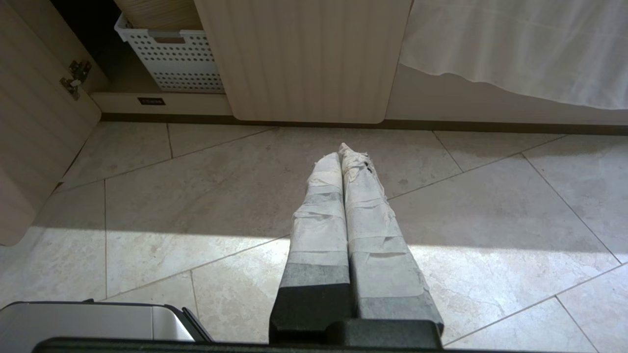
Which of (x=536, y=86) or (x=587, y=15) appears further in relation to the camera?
(x=536, y=86)

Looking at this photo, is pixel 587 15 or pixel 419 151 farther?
pixel 419 151

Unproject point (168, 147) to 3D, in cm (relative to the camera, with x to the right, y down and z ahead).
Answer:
(-42.6, -8.7, 92.0)

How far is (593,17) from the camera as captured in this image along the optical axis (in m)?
0.60

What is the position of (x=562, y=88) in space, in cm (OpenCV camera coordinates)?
(57.6, -20.7, 72.8)

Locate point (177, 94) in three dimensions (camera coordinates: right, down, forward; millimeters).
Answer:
(-375, -228, 867)

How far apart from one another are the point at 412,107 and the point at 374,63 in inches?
7.94

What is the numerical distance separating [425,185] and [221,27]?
23.88 inches

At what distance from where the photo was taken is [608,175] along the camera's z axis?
0.83 m

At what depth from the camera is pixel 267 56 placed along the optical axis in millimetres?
706

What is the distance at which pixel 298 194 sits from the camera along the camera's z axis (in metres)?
0.82

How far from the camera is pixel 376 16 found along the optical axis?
60.5 cm

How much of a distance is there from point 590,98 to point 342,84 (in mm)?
595

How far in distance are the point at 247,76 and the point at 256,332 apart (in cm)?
57.4

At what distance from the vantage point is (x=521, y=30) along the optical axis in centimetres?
62.7

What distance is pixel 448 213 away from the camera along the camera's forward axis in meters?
0.78

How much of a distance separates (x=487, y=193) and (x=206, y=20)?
770 mm

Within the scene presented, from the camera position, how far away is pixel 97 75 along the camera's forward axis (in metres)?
0.90

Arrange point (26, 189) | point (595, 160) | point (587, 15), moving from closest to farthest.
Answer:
point (587, 15)
point (26, 189)
point (595, 160)

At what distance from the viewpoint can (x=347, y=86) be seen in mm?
765

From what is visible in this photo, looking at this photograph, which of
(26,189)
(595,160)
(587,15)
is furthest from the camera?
(595,160)

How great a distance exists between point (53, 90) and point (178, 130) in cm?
30.1
